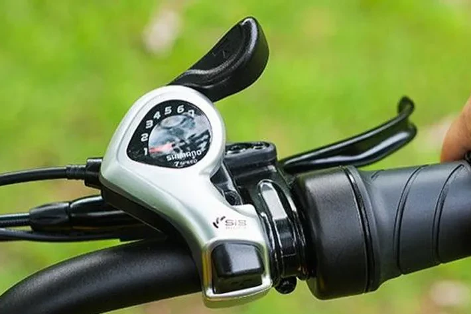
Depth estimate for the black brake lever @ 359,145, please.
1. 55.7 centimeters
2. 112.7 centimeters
1. 55.7 centimeters
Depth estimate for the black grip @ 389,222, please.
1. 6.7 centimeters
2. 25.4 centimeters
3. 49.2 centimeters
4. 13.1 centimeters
3. 49.2 centimeters
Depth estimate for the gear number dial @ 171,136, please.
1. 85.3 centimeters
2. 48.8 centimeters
2. 48.8 centimeters
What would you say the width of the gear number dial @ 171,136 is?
3.1 centimeters
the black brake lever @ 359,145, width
1.3 centimeters
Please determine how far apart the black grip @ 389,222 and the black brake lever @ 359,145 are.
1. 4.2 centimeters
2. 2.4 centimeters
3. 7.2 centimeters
3. 7.2 centimeters
